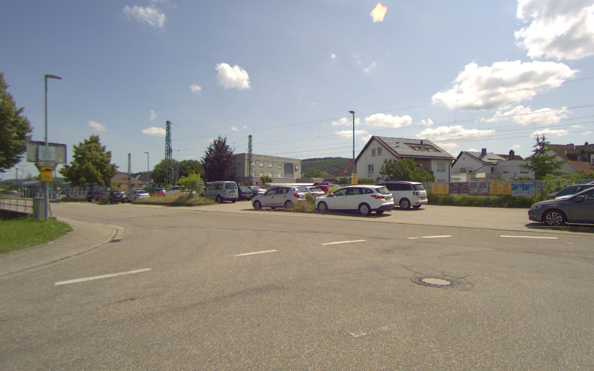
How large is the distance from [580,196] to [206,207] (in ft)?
63.3

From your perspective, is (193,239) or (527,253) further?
(193,239)

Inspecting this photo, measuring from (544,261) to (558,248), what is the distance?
202 cm

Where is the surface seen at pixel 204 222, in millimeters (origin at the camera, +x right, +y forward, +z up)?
(-3939, 14055, -1537)

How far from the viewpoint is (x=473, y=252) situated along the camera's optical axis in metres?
7.34

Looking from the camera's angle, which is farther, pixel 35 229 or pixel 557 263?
pixel 35 229

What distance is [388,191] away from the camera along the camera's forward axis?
16.6 m

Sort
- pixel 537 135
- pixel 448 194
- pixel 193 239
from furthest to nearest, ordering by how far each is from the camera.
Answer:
pixel 537 135
pixel 448 194
pixel 193 239

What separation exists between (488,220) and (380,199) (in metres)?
4.79

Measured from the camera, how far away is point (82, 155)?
47719 mm

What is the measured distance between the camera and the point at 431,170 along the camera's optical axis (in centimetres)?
4822

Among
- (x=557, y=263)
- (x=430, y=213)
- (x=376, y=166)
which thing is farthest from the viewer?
(x=376, y=166)

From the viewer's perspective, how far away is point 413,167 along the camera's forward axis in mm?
45269

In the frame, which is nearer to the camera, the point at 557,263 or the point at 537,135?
the point at 557,263

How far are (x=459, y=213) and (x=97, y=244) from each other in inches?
577

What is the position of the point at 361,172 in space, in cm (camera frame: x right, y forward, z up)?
(1197, 6009, 225)

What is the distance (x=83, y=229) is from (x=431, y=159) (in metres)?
52.1

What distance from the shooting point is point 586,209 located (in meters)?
10.8

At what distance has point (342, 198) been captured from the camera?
1717 centimetres

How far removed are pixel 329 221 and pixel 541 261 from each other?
800 centimetres

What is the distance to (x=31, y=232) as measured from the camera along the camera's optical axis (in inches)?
407

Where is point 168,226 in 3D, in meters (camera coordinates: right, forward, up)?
(-5.20, 13.26, -1.58)

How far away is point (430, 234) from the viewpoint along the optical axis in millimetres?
10169
